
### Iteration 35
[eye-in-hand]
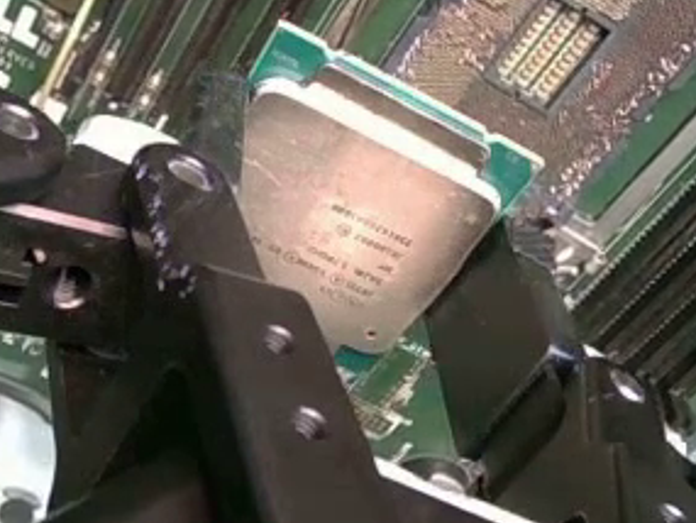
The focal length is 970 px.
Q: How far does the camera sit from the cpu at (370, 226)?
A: Maybe 14.7 centimetres.
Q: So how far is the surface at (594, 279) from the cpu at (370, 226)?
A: Estimated: 8.8 centimetres.
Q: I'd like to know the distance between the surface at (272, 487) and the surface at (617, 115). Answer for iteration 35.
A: Estimated: 14.3 centimetres.

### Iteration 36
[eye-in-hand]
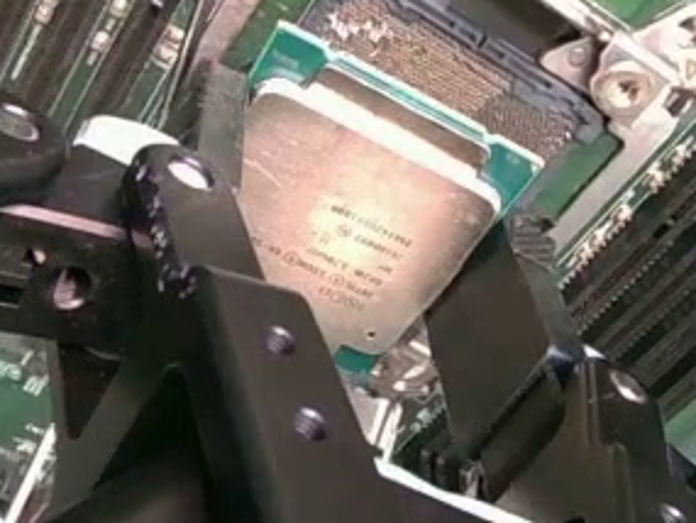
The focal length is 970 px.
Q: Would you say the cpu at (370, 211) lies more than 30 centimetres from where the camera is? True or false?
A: false
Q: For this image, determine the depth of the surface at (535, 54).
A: It's roughly 15.9 centimetres from the lens.
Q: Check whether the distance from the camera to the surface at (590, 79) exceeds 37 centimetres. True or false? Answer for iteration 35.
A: false
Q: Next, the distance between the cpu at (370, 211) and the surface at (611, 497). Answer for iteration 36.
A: I'd say 6.2 centimetres.
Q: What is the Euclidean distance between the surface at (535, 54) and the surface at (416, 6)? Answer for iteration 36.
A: 2.2 centimetres or so.
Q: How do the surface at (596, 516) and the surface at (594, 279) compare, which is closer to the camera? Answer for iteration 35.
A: the surface at (596, 516)
